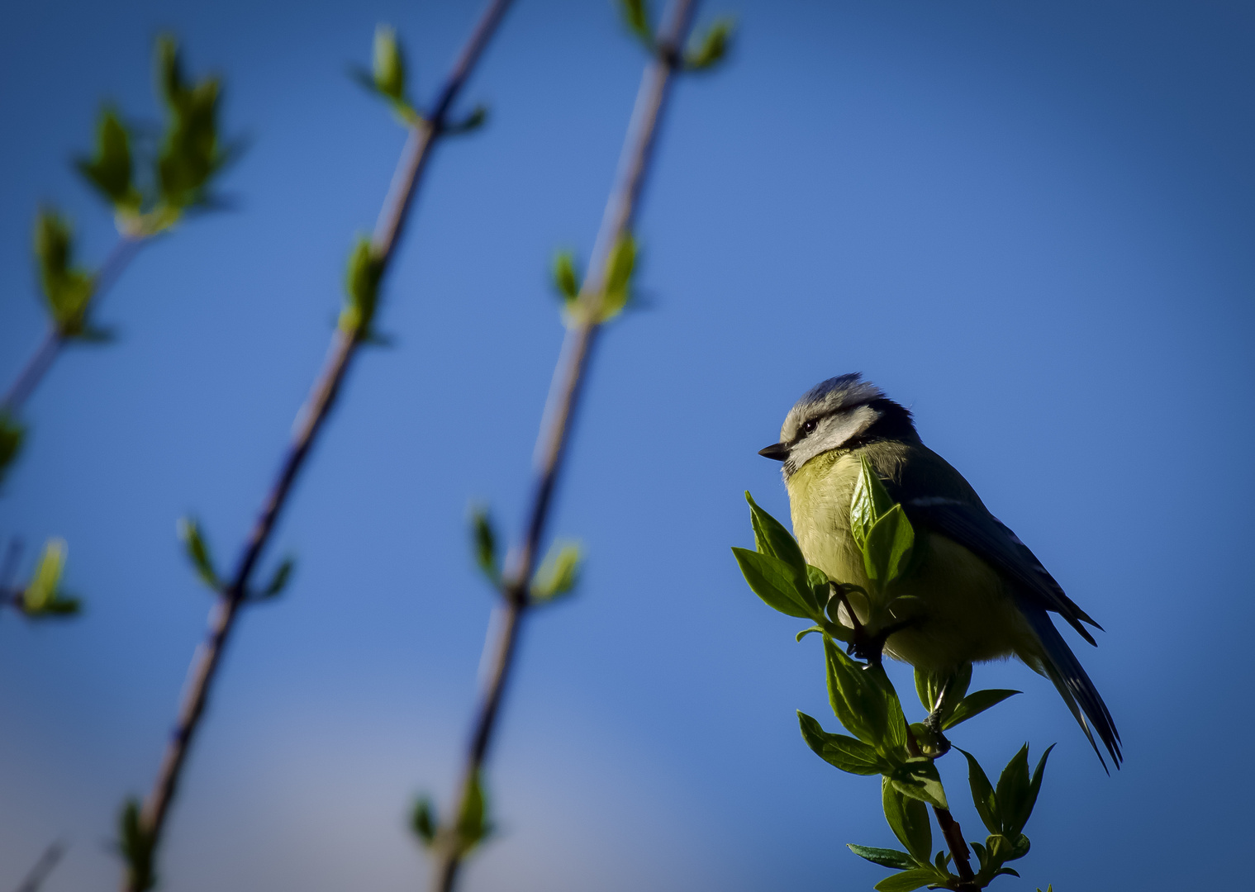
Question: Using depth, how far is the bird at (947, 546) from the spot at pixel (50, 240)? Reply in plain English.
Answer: Straight-line distance, the bird at (947, 546) to the spot at pixel (50, 240): 18.4 cm.

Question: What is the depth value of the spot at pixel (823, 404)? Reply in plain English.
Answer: By my estimate, the spot at pixel (823, 404) is 33.6 cm from the camera.

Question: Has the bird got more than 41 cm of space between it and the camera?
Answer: no

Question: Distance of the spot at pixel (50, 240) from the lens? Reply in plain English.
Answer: Along the camera's viewing axis, the spot at pixel (50, 240) is 12.4 cm out.

